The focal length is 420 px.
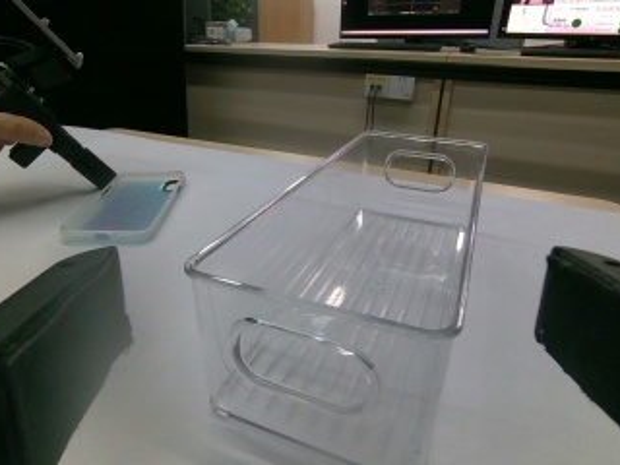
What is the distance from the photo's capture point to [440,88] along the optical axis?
56.38 inches

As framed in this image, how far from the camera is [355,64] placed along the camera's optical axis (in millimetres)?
1204

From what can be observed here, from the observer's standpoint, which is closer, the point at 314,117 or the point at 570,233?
the point at 570,233

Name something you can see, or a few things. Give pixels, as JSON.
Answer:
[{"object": "clear plastic bin", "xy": [347, 281]}]

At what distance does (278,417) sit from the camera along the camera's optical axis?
0.17 m

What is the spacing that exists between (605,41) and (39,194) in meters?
1.74

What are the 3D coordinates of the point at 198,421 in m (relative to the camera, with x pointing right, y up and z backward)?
(-0.049, -0.083, -0.182)

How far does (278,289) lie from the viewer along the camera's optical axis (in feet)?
0.79

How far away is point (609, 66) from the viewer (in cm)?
101.3

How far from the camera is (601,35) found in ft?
4.73

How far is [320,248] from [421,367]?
0.566 ft

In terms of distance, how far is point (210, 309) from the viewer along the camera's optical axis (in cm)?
15.7

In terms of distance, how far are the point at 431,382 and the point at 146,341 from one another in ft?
0.51

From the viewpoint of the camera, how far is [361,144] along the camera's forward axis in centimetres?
34.7

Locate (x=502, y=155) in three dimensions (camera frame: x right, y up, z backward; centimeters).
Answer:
(65.7, 26.1, -146.3)

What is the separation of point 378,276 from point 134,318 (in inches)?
6.25

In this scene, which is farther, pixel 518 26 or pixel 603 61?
pixel 518 26

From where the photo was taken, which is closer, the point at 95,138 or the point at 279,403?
the point at 279,403
